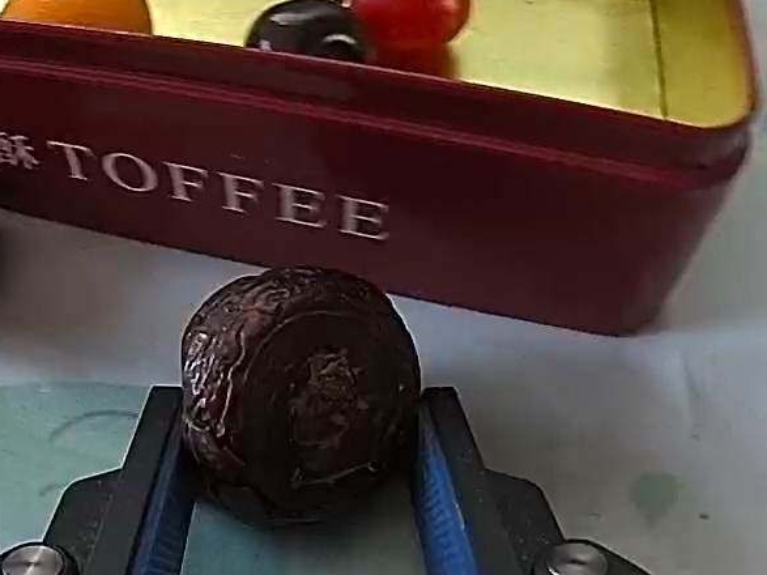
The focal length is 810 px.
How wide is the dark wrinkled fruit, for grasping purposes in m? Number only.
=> 0.033
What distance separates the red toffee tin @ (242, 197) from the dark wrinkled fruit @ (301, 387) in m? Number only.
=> 0.040
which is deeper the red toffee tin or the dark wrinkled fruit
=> red toffee tin
